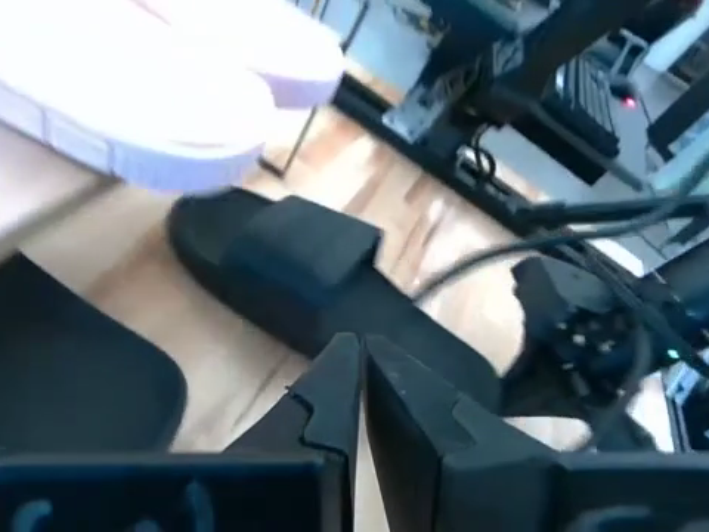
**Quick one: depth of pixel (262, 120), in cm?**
19.4

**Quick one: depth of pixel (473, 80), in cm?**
58.7

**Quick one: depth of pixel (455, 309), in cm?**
49.3

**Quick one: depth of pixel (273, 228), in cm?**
35.7

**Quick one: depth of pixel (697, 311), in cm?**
30.5

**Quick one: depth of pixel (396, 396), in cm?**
7.5

